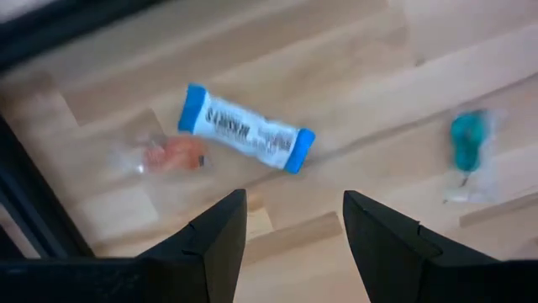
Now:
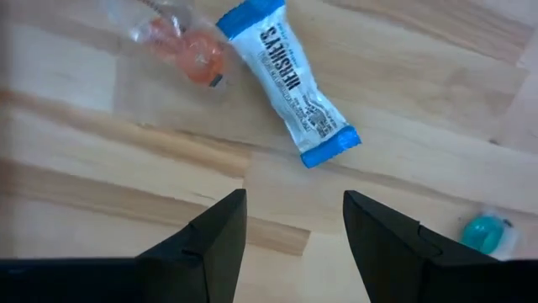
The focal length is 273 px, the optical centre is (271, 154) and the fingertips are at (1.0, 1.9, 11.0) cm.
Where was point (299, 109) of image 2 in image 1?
[259, 144]
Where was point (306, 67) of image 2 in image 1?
[248, 114]
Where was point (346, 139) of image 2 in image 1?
[306, 139]
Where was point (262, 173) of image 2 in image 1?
[272, 195]
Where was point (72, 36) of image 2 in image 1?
[112, 190]
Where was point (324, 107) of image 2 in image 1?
[274, 132]
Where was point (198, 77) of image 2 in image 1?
[190, 165]
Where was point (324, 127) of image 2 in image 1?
[285, 143]
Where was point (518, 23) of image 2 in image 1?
out of view
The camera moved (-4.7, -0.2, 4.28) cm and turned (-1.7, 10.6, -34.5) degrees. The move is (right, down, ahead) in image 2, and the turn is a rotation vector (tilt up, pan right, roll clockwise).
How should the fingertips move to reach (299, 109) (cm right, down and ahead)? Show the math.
Same point in image 1: (259, 144)
Lens distortion: small
With the camera's turn undone = (259, 144) rotated by (1.7, -10.6, 34.5) degrees = (221, 116)
Parallax in x = 221 - 299 = -78 px
Pixels from centre = 221 - 271 = -50 px
Depth = (focal length * move right - pixels from centre * move ahead) / parallax = (273 * (-4.7) - (-50) * 4.28) / (-78) = (-1283.1 - (-214)) / (-78) = -1069.1 / (-78) = 13.7 cm
Right of the camera = (x - centre x) * depth / focal length = (299 - 271) * 13.7 / 273 = 1.4 cm
Down from the camera = (y - centre y) * depth / focal length = (109 - 154) * 13.7 / 273 = -2.3 cm
From the fingertips = (right, down, depth) - fingertips = (1.4, -2.3, 13.7) - (1.0, 1.9, 11.0) = (0.4, -4.2, 2.7) cm
Between the fingers? no
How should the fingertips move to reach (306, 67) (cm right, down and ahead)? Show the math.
Same point in image 1: (248, 114)
Lens distortion: small
With the camera's turn undone = (248, 114) rotated by (1.7, -10.6, 34.5) degrees = (229, 84)
Parallax in x = 229 - 306 = -77 px
Pixels from centre = 229 - 271 = -42 px
Depth = (focal length * move right - pixels from centre * move ahead) / parallax = (273 * (-4.7) - (-42) * 4.28) / (-77) = (-1283.1 - (-179.76)) / (-77) = -1103.34 / (-77) = 14.3 cm
Right of the camera = (x - centre x) * depth / focal length = (306 - 271) * 14.3 / 273 = 1.8 cm
Down from the camera = (y - centre y) * depth / focal length = (67 - 154) * 14.3 / 273 = -4.6 cm
From the fingertips = (right, down, depth) - fingertips = (1.8, -4.6, 14.3) - (1.0, 1.9, 11.0) = (0.8, -6.5, 3.3) cm
Between the fingers? no
